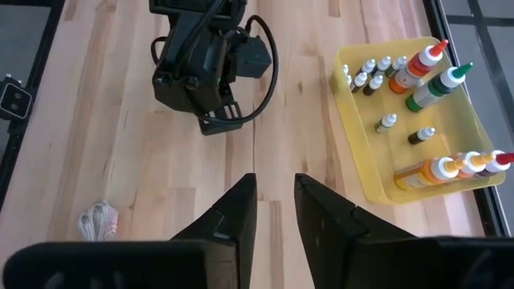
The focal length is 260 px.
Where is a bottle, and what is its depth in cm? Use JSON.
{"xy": [445, 83], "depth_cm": 38.5}
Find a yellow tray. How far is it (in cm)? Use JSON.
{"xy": [384, 153], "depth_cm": 43.5}
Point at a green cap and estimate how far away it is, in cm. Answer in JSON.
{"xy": [459, 72], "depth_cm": 36.9}
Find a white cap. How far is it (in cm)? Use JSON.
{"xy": [375, 83], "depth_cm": 43.5}
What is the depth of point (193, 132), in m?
0.429
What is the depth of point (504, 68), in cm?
157.4
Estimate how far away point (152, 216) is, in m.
0.383
